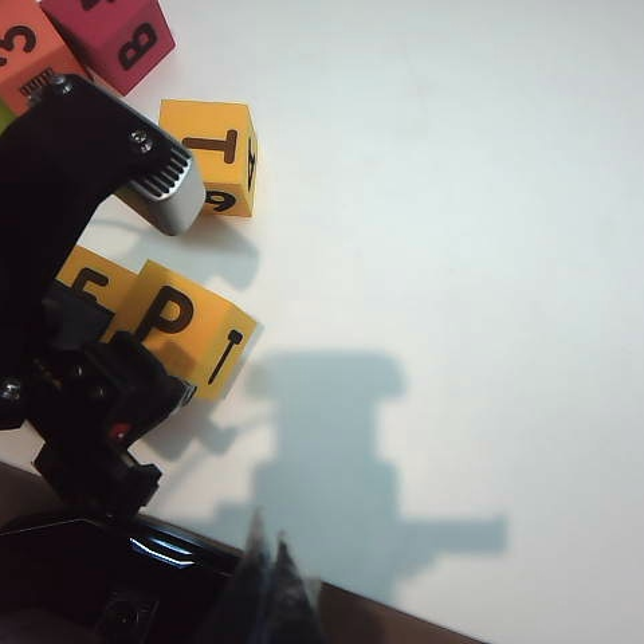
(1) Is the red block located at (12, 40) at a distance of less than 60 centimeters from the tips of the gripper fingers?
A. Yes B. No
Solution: A.
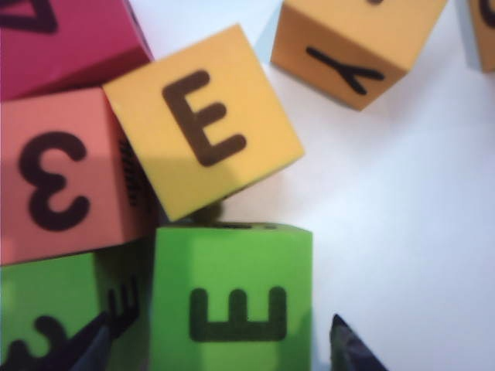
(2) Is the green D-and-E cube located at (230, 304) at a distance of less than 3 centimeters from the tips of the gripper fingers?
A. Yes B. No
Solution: A.
